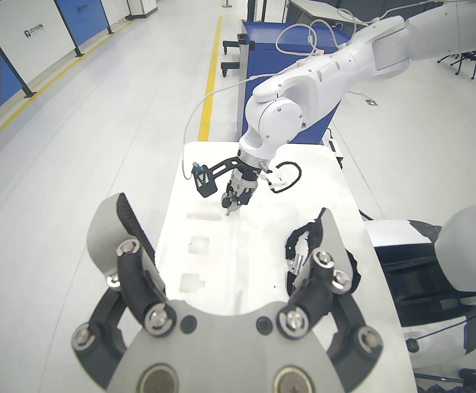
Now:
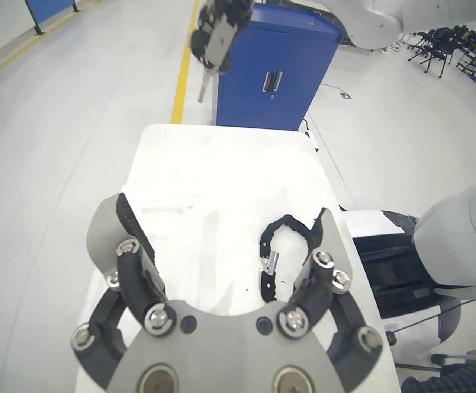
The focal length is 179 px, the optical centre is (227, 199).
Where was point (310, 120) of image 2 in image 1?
[334, 129]
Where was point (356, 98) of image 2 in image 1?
[382, 104]
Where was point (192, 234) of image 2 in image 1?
[227, 237]
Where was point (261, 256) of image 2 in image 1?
[287, 258]
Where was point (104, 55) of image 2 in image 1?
[138, 75]
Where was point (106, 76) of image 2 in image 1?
[141, 94]
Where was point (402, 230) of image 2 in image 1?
[429, 240]
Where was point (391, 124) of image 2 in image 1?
[420, 129]
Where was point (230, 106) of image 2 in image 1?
hidden
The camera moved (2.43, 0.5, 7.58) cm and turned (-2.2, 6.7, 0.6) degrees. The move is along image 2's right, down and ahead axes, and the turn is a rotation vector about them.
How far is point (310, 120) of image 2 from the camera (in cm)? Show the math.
Match in image 1: (334, 129)
Lens distortion: small
With the camera's turn undone = (334, 129) rotated by (2.2, -6.7, -0.6) degrees = (308, 124)
Shift in y = 124 - 120 = 4 px, too small to triangulate
Depth ≈ 190.2 cm
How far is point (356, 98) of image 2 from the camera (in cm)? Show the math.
Match in image 1: (382, 104)
Lens distortion: too large to triangulate
Depth ≈ 226.6 cm
